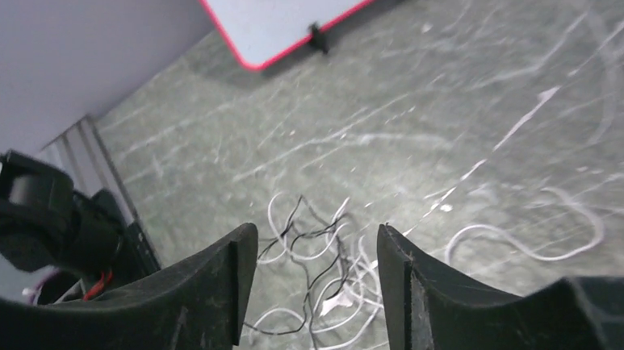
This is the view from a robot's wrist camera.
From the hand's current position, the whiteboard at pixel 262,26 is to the left.
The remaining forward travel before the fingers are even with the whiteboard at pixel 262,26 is 0.38 m.
